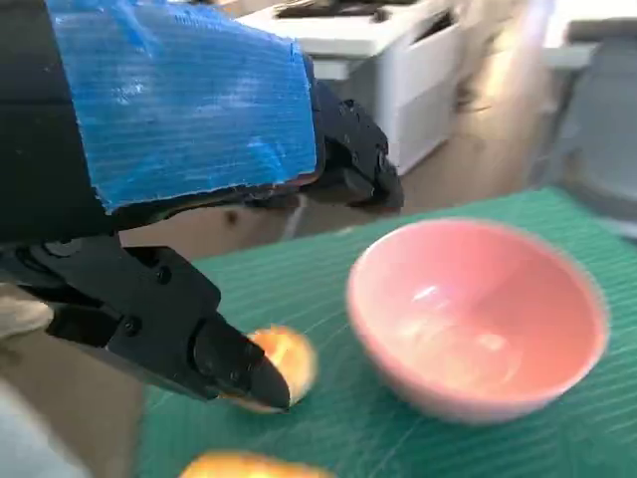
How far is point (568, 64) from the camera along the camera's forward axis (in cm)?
87.2

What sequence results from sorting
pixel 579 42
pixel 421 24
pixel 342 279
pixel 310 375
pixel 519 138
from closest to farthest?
pixel 310 375
pixel 342 279
pixel 579 42
pixel 421 24
pixel 519 138

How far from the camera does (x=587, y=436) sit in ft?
1.036

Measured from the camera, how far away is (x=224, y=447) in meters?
0.334

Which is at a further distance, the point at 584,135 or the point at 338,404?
the point at 584,135

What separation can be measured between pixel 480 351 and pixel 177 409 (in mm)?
293

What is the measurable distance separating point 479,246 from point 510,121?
1.868 m

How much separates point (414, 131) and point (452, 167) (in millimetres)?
265

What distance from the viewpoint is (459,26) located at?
1.517 meters

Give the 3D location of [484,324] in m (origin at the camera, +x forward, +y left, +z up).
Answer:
(0.391, -0.168, -0.083)

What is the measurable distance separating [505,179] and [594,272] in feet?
4.002

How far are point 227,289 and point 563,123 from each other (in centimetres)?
90.6

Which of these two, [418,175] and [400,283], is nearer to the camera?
[400,283]

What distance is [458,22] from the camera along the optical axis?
1503mm

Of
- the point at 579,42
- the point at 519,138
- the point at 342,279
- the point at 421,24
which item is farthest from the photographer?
the point at 519,138

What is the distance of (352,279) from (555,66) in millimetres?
873

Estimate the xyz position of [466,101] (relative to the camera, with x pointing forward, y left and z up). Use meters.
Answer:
(2.174, -0.835, 0.787)

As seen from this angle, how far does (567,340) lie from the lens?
11.94 inches

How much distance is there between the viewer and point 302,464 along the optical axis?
0.318m

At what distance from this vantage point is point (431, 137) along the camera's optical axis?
1708 mm

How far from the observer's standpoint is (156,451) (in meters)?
0.336

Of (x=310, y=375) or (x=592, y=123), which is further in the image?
(x=592, y=123)

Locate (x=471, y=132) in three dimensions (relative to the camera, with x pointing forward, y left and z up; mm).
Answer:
(1907, -756, 533)
